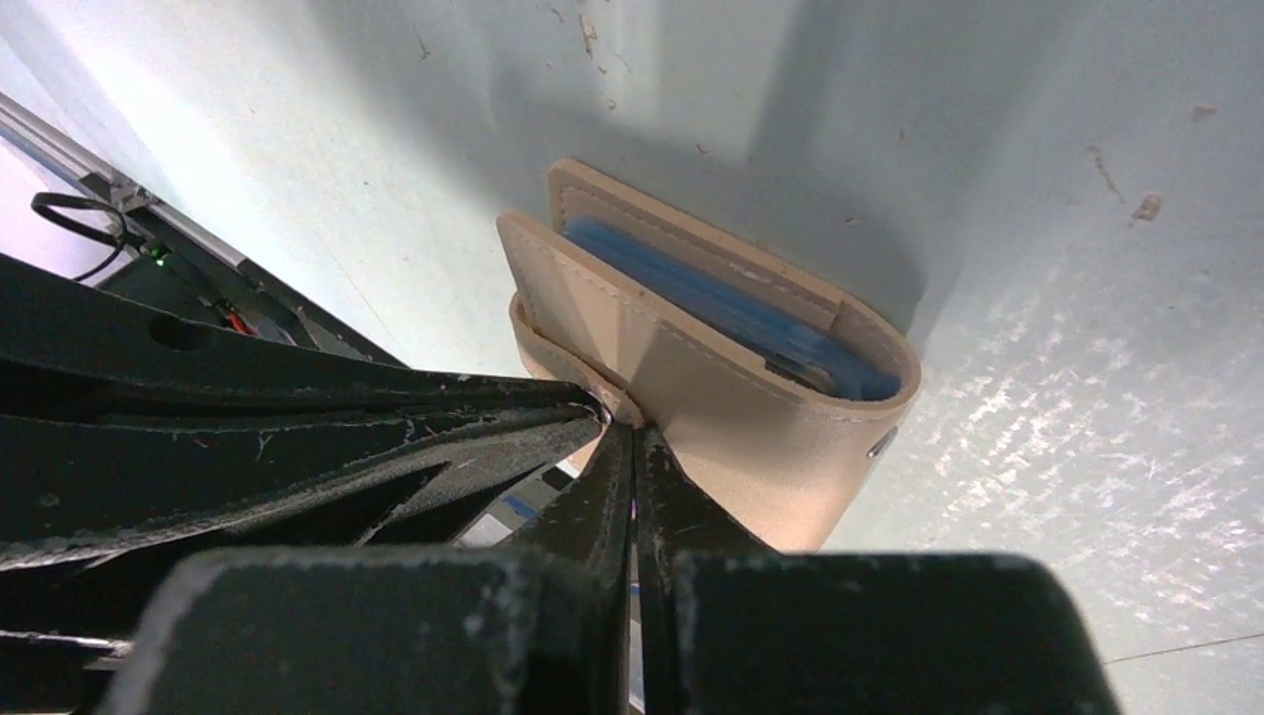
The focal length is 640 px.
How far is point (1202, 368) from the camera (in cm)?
7.5
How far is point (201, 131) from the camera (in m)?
0.226
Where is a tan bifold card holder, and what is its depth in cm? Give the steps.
Pixel: (774, 443)
Edge pixels: (526, 215), (870, 463)
Size in pixels = sqrt((870 - 526)^2 + (463 - 215)^2) = 424 px
True size ≈ 7.6 cm
Distance from the camera = focal length * true size / size in pixels = 640 * 7.6 / 424 = 11.5 cm
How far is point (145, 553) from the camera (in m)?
0.106
